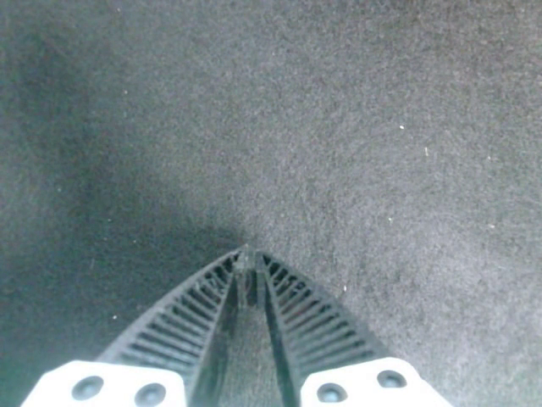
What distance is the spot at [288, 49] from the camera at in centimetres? 15.6 cm from the camera.
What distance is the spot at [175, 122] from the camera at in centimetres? 15.0 cm from the camera.
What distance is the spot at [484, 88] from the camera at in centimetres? 15.6 cm from the camera.
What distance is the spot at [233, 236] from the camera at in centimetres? 14.5 cm from the camera.
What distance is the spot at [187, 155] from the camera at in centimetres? 14.9 cm from the camera.
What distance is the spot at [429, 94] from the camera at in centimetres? 15.5 cm from the camera.
